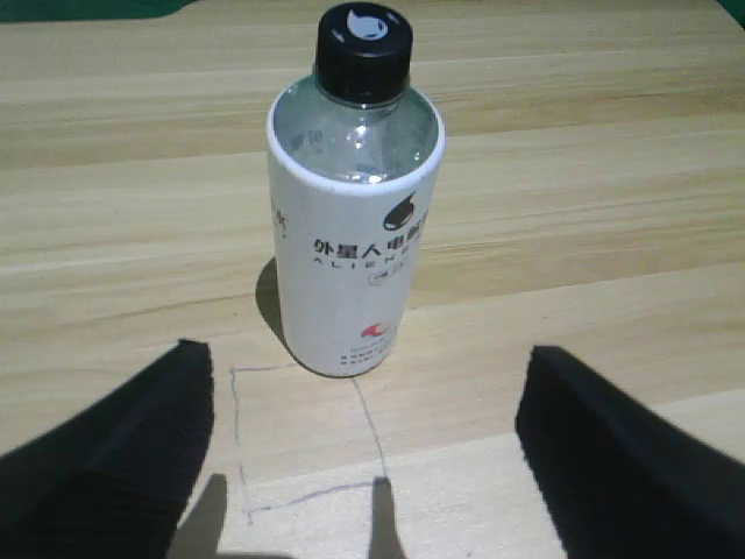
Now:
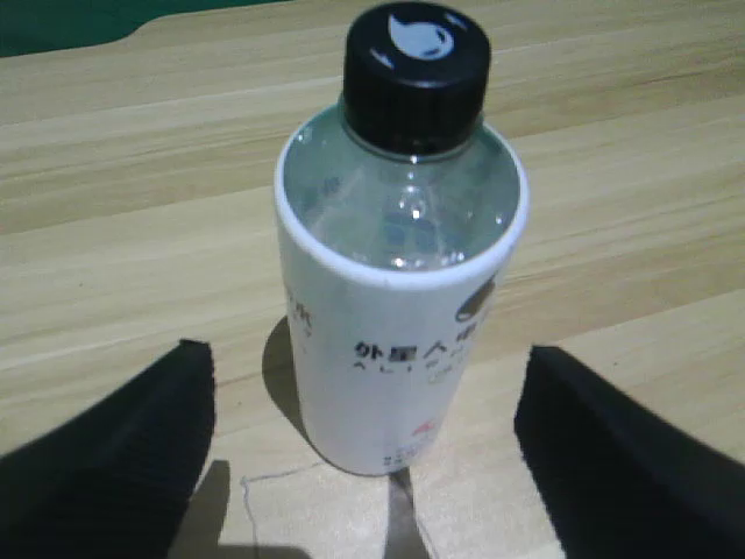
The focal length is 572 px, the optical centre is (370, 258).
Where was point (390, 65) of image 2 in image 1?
[343, 41]
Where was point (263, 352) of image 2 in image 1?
[257, 279]
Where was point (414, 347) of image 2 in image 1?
[355, 246]
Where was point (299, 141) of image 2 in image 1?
[289, 93]
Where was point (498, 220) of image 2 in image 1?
[416, 157]
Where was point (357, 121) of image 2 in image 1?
[323, 79]
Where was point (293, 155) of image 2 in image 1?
[282, 102]
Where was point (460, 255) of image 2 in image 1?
[385, 175]
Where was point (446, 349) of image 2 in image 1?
[380, 254]
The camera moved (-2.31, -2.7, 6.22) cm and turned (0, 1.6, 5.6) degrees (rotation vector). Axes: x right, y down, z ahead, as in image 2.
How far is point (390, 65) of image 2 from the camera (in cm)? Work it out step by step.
In image 1: (343, 41)
Lens distortion: small
Corrected for the turn = (343, 41) rotated by (0, -1.6, -5.6) degrees = (306, 45)
Shift in x = 306 - 390 = -84 px
Pixels from centre = 306 - 370 = -64 px
Depth = (focal length * move right - pixels from centre * move ahead) / shift = (572 * (-2.31) - (-64) * 6.22) / (-84) = (-1321.32 - (-398.08)) / (-84) = -923.24 / (-84) = 11.0 cm
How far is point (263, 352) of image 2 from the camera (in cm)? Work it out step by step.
In image 1: (257, 279)
Lens distortion: small
Corrected for the turn = (257, 279) rotated by (0, -1.6, -5.6) degrees = (243, 291)
Shift in y = 291 - 352 = -61 px
Pixels from centre = 291 - 258 = 33 px
Depth = (focal length * move down - pixels from centre * move ahead) / shift = (572 * (-2.7) - 33 * 6.22) / (-61) = (-1544.4 - 205.26) / (-61) = -1749.66 / (-61) = 28.7 cm
